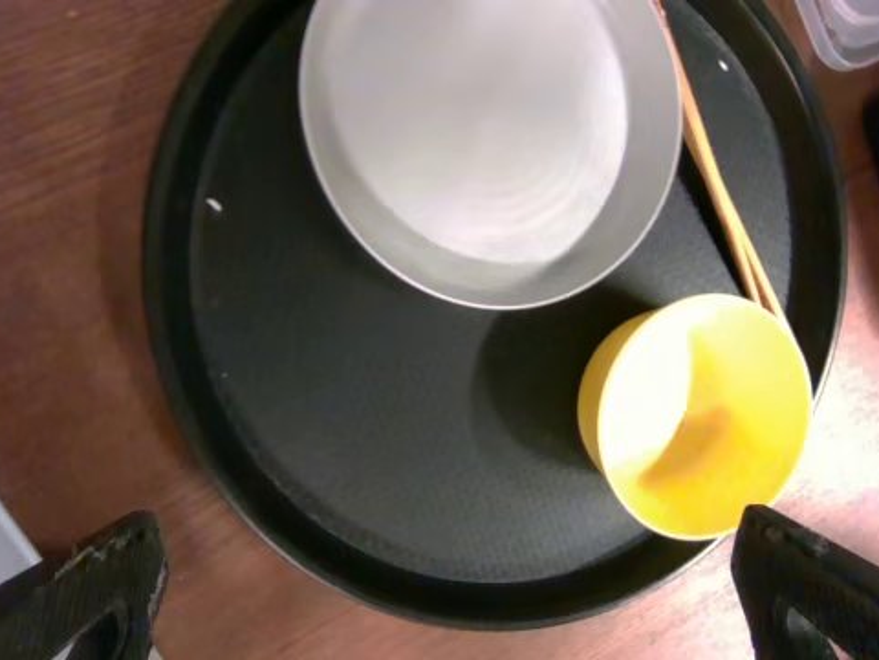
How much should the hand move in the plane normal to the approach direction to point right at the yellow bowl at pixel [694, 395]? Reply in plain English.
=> Aligning the claw with the yellow bowl at pixel [694, 395] in gripper coordinates takes 13.6 centimeters right and 10.7 centimeters down.
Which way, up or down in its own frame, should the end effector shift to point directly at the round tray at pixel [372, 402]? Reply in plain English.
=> To aim directly at the round tray at pixel [372, 402], the end effector must shift, in its own frame, down.
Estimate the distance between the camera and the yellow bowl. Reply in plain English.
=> Along the camera's viewing axis, the yellow bowl is 33.4 centimeters out.
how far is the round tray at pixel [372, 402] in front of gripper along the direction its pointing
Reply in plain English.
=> In the pointing direction, the distance still to close between the jaws and the round tray is 17.6 centimeters.
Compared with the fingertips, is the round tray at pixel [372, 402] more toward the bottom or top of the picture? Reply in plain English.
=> The round tray at pixel [372, 402] is nearer the top of the picture than the fingertips.
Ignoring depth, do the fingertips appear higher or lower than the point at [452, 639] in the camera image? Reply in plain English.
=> In the camera image, the fingertips appear higher than the point at [452, 639].
